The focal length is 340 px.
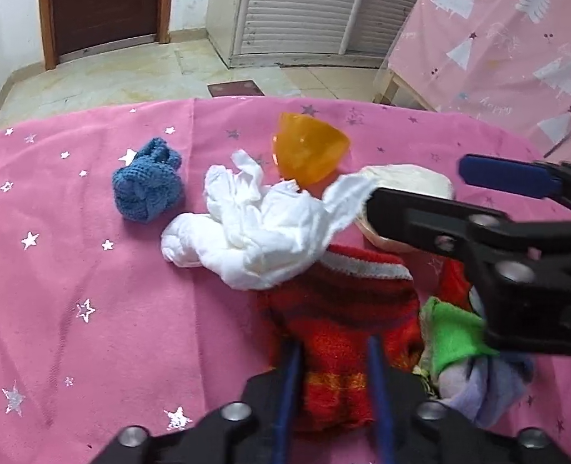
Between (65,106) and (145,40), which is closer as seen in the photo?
(65,106)

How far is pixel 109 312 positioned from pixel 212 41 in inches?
92.25

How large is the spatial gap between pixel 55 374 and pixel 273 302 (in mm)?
96

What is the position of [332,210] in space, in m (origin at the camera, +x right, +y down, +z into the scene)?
(0.016, -0.007, 0.114)

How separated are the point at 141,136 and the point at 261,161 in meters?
0.080

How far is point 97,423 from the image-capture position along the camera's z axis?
0.098m

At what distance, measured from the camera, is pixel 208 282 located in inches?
5.65

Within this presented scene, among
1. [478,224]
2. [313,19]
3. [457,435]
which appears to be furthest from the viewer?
[313,19]

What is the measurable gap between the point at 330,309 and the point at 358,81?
85.17 inches

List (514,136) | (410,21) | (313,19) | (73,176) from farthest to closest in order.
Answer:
(313,19) > (410,21) > (514,136) > (73,176)

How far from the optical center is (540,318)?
0.061 metres

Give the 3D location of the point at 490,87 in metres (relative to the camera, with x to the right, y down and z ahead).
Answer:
(0.825, -0.635, 1.152)

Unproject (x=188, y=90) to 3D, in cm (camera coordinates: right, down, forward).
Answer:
(-52.9, -74.9, 164.7)

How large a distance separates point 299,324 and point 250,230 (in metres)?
0.037

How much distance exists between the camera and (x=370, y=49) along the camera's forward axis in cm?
213.1

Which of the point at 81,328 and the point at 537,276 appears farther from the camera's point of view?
the point at 81,328

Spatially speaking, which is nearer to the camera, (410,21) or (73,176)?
(73,176)

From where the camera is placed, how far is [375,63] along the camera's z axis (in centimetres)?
219.1

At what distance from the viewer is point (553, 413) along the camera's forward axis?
11.9cm

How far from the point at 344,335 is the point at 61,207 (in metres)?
0.156

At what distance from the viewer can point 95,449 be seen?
0.299ft

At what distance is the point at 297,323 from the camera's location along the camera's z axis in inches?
4.62

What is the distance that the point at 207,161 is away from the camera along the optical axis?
7.46 inches
